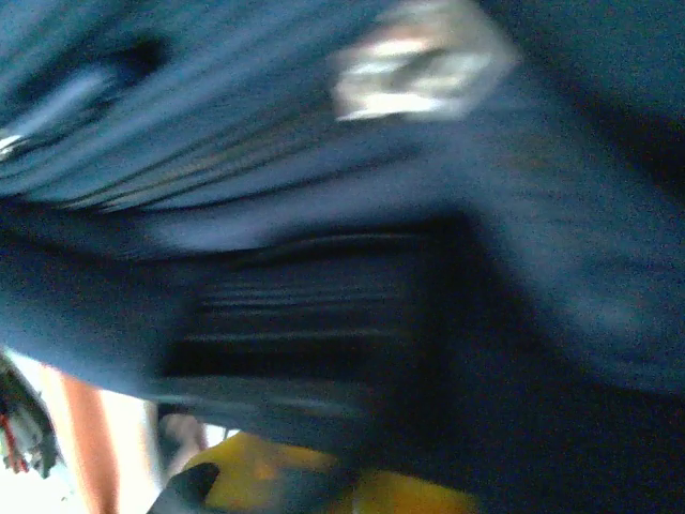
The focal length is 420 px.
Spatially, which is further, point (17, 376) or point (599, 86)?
point (17, 376)

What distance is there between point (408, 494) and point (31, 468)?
475 millimetres

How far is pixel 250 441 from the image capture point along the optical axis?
72mm

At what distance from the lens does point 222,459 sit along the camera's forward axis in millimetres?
65

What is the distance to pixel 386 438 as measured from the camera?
0.237 feet

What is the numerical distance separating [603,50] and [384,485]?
0.291ft

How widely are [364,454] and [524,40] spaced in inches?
3.42

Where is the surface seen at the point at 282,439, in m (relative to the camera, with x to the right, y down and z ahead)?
(-0.010, 0.031, 0.072)

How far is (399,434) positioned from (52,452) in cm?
40.9

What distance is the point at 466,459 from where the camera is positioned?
0.066 meters

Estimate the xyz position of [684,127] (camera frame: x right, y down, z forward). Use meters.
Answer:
(0.064, -0.025, 0.079)

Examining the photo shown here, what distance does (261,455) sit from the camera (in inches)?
2.74

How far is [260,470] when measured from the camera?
67 millimetres

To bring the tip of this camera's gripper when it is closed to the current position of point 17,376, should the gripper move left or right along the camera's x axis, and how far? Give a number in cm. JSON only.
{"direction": "left", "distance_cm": 28.2}

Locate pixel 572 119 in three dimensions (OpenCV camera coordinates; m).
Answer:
(0.046, -0.029, 0.085)

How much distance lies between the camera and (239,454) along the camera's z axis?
2.62 inches

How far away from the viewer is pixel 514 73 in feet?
0.289

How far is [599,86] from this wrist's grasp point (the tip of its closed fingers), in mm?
85

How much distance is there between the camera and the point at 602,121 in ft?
0.274
